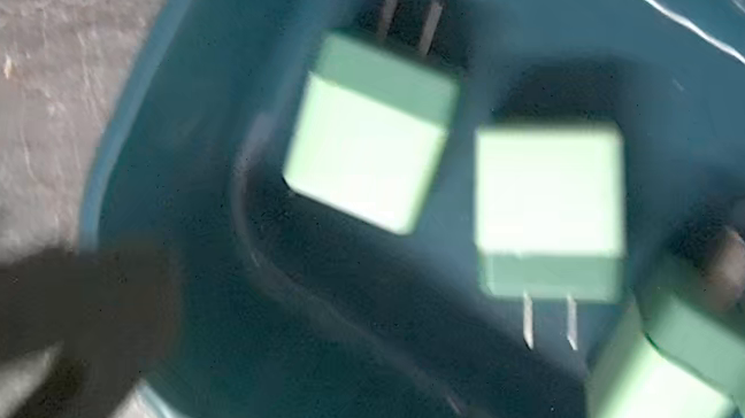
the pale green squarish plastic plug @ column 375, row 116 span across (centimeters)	4.2
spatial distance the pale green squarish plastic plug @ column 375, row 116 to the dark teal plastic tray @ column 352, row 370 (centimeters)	8.0
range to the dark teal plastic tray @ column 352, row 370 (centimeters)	24.5
